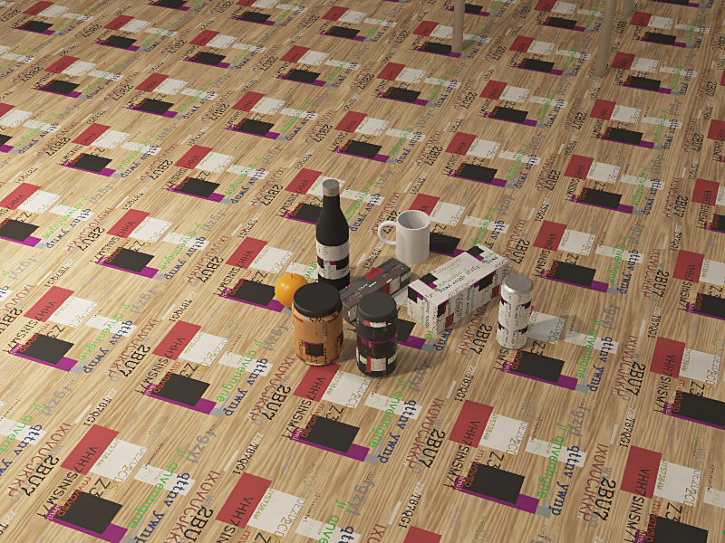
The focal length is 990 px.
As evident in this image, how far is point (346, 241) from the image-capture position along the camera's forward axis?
1.793 m

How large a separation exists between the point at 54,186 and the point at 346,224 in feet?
2.427

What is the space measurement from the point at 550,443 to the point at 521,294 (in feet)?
0.825

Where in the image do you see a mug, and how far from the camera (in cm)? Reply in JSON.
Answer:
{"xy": [410, 236], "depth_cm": 188.6}

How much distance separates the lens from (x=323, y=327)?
5.409ft

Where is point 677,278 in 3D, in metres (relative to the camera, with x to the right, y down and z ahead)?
(0.599, 0.013, 1.888)

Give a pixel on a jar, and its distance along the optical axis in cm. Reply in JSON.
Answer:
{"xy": [377, 334], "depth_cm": 161.7}

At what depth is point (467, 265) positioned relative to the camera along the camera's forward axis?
180.9 centimetres

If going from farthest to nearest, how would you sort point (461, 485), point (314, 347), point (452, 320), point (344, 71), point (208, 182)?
point (344, 71)
point (208, 182)
point (452, 320)
point (314, 347)
point (461, 485)

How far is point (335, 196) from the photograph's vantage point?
1736 millimetres

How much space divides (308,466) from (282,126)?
40.73 inches

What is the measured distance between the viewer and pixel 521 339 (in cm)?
172.3

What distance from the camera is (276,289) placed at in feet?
5.923

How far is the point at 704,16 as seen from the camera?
2791 millimetres

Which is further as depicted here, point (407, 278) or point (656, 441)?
point (407, 278)

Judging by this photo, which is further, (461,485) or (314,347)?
(314,347)

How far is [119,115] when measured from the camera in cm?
238.3

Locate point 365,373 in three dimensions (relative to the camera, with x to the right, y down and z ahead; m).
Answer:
(0.005, 0.173, 1.681)

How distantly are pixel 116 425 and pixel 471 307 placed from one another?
2.154ft
